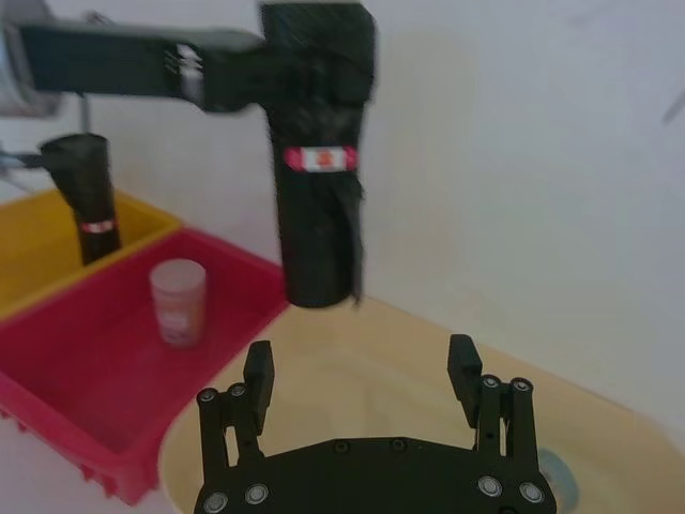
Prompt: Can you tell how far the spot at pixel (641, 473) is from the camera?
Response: 351 mm

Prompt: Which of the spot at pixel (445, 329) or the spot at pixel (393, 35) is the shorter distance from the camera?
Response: the spot at pixel (393, 35)

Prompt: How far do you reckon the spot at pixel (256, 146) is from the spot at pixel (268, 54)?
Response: 249 mm

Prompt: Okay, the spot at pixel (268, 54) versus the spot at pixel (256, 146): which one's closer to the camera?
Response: the spot at pixel (268, 54)

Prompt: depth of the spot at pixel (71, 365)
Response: 388 mm

